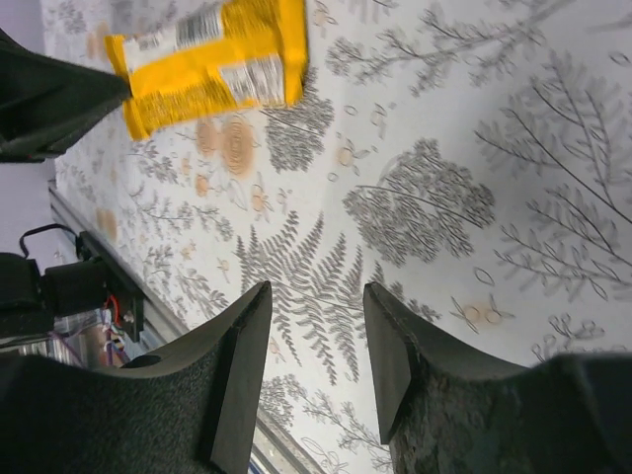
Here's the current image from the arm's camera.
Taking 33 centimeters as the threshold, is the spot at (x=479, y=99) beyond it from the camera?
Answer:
No
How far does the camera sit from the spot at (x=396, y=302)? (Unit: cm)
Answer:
11.7 centimeters
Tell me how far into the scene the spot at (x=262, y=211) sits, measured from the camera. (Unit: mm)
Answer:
252 millimeters
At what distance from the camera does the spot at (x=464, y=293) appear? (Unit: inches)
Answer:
6.4 inches
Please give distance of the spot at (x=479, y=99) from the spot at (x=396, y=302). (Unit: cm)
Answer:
8.7 centimeters
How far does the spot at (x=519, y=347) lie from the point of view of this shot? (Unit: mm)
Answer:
150 millimeters
